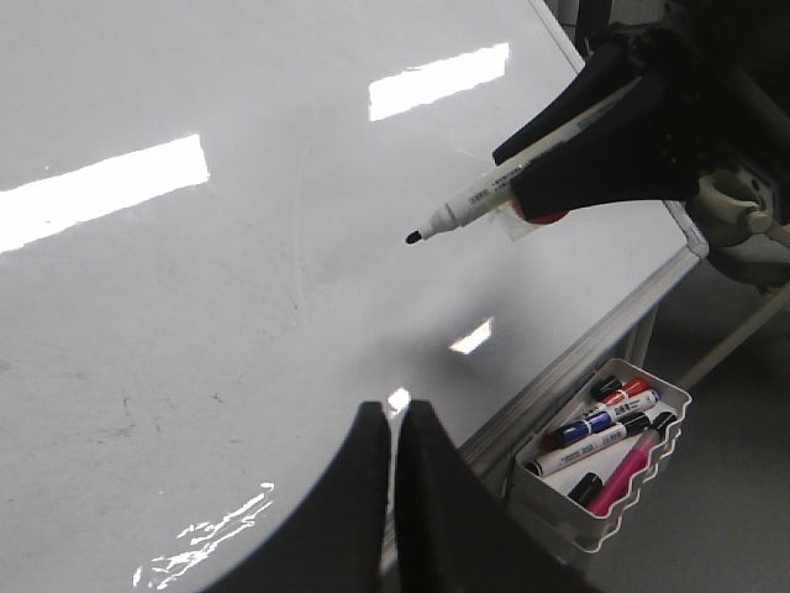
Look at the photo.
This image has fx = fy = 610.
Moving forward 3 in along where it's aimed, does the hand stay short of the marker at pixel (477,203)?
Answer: Yep.
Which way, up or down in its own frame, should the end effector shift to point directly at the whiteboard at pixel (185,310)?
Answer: Down.
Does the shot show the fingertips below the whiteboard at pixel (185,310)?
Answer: Yep.
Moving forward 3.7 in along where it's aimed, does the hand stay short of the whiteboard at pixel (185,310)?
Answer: Yep.
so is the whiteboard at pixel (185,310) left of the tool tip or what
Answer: Yep.
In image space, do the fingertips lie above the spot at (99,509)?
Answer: Yep.
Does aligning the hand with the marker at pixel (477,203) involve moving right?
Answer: Yep.
